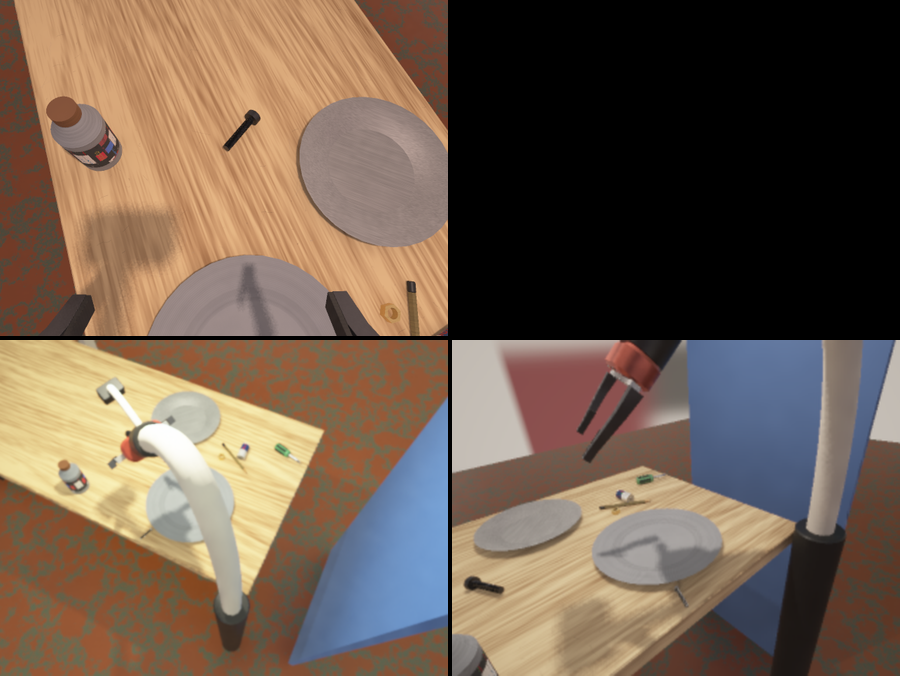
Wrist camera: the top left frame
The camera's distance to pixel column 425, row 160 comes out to 409 millimetres.
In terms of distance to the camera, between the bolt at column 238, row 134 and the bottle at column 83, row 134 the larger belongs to the bolt.
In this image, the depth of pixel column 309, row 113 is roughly 436 millimetres.
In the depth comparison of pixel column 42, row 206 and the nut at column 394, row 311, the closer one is the nut at column 394, row 311.
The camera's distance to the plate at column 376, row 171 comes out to 405 millimetres.
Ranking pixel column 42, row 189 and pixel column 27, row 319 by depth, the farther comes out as pixel column 42, row 189.
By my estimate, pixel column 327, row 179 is 393 millimetres from the camera.
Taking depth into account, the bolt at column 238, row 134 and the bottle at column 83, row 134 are 200 millimetres apart.
